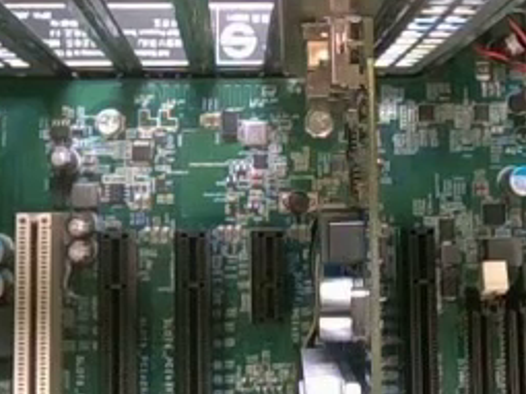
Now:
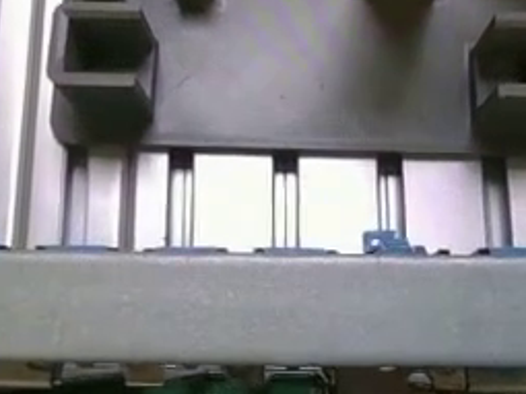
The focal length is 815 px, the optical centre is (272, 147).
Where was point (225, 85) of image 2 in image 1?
out of view
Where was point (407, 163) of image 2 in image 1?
out of view
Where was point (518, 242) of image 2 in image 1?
out of view
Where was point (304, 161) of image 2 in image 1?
out of view
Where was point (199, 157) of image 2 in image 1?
out of view
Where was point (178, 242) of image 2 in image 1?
out of view
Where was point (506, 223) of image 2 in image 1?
out of view
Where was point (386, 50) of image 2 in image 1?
out of view
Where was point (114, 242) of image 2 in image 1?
out of view
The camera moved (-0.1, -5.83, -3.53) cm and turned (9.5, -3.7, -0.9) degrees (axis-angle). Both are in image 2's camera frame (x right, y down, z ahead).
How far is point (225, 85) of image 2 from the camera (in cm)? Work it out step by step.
In image 1: out of view, so can't triangulate
Depth by eye ≈ 31.0 cm
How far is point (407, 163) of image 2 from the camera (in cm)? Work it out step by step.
In image 1: out of view, so can't triangulate
Depth by eye ≈ 30.6 cm
